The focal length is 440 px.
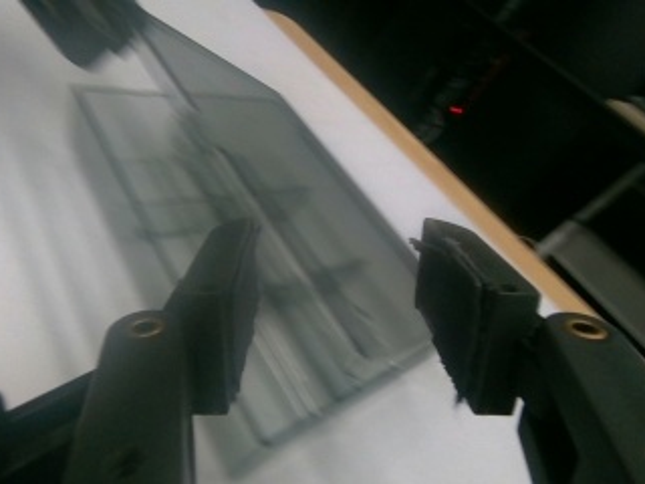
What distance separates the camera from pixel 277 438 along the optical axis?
0.178 meters

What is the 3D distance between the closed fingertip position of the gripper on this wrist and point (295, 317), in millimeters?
117

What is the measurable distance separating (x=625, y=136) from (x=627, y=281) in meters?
0.737

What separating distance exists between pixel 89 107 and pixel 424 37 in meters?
1.444

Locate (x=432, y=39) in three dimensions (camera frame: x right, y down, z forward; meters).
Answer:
(0.370, -0.686, 1.495)

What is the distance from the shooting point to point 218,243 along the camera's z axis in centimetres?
9.2

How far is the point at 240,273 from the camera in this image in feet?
0.265

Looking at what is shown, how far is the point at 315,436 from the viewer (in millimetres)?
188

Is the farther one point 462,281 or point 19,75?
point 19,75

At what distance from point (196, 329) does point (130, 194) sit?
0.184 m

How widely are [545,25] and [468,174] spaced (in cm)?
59.0

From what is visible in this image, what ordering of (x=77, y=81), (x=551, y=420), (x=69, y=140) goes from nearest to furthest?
(x=551, y=420)
(x=69, y=140)
(x=77, y=81)

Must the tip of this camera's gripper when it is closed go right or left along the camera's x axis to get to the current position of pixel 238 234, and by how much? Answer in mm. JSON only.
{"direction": "left", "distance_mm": 22}

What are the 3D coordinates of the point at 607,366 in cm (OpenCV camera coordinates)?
(4.0, 1.7, 6.2)

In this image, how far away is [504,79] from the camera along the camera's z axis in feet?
6.006

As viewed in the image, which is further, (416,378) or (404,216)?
(404,216)

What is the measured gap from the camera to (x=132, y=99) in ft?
0.956

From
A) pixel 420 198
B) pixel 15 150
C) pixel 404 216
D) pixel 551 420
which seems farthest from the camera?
pixel 420 198

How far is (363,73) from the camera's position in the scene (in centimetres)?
153.2

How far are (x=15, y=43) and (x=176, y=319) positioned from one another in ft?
1.005

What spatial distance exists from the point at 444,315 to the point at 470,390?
0.016 meters

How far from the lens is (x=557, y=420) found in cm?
6.7

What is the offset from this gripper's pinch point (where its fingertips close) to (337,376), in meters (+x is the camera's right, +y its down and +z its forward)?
(0.003, 0.057, 0.101)

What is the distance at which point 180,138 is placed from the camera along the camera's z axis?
28.6 cm

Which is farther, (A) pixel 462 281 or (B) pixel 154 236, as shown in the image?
(B) pixel 154 236

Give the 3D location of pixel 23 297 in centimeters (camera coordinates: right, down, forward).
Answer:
(-12.0, 2.2, 16.8)

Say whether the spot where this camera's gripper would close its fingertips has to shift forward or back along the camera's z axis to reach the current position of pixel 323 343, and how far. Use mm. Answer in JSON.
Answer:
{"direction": "forward", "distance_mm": 110}
